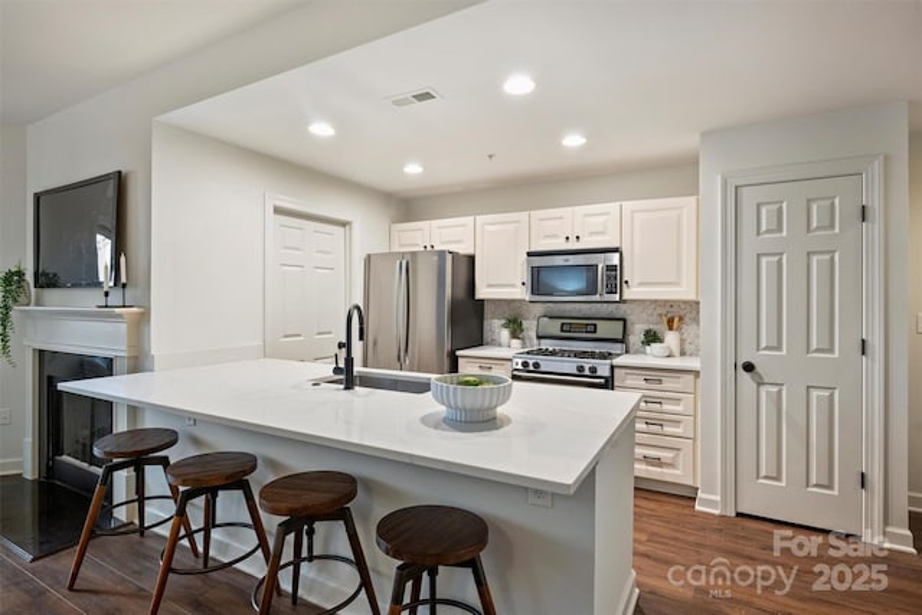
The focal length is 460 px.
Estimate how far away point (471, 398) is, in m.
1.58
